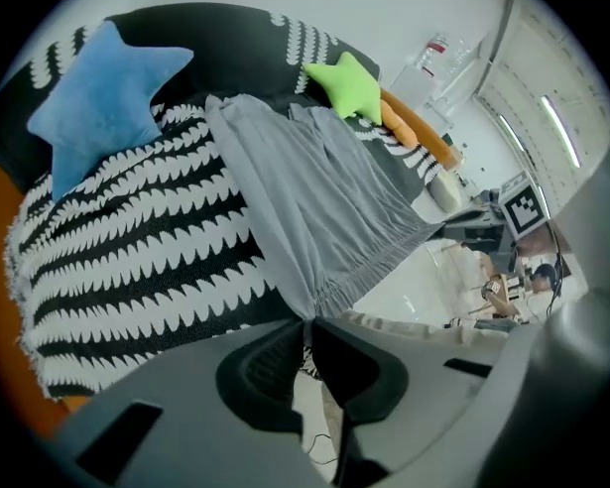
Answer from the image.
Q: Which is farther out, pixel <229, 312> or pixel <313, 135>? Use a full sentence.
A: Out of pixel <229, 312> and pixel <313, 135>, the one further from the camera is pixel <313, 135>.
Q: Which of pixel <321, 157> and pixel <382, 290> is at the front, depth-wise? Use a full sentence.
A: From the camera's viewpoint, the closer of pixel <321, 157> and pixel <382, 290> is pixel <321, 157>.
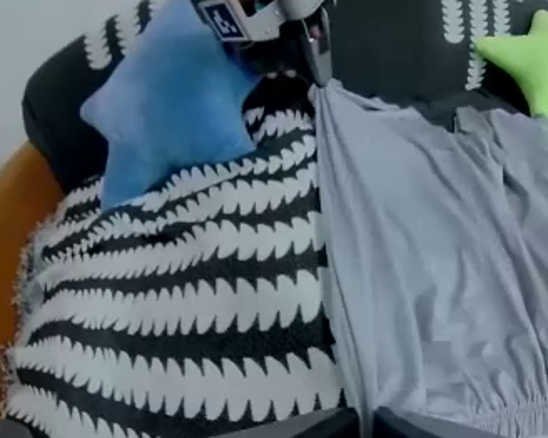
Q: Which is farther out, pixel <443, 151> or pixel <177, 365>? Use a full sentence.
A: Out of pixel <443, 151> and pixel <177, 365>, the one further from the camera is pixel <443, 151>.
Q: Which of pixel <276, 246> and pixel <151, 259> is at the front, depth-wise? Use a full sentence.
A: From the camera's viewpoint, the closer of pixel <276, 246> and pixel <151, 259> is pixel <276, 246>.
